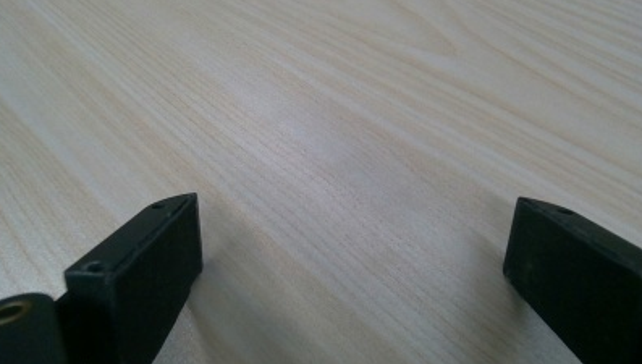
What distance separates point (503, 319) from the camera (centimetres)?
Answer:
About 9.2 centimetres.
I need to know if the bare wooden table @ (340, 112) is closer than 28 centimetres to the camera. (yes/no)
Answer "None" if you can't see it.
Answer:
Yes.
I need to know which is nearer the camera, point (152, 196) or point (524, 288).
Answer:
Point (524, 288).
